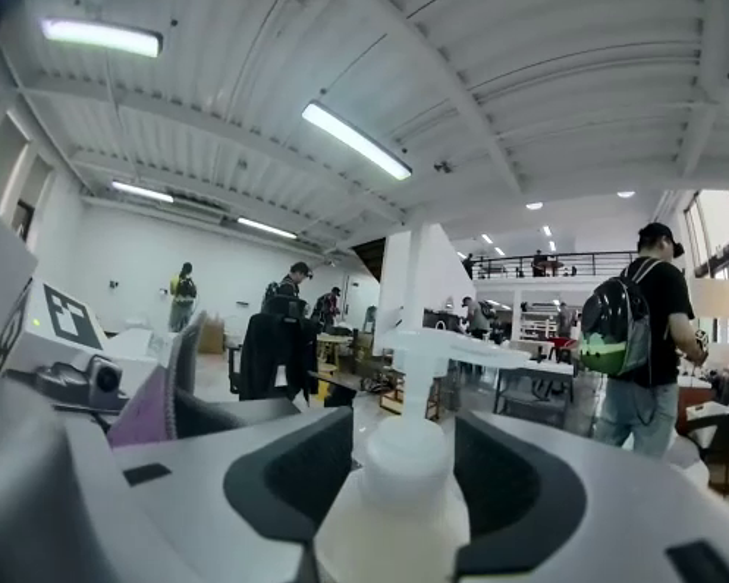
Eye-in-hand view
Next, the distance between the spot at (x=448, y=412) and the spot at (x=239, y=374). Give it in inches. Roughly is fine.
~89in

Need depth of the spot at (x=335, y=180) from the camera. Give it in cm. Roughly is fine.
~302cm

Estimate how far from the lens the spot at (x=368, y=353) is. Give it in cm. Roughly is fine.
~420cm

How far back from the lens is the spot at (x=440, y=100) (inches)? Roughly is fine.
~62in

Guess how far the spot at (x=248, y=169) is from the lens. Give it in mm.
~3041mm

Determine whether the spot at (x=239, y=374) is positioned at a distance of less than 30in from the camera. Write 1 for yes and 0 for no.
0

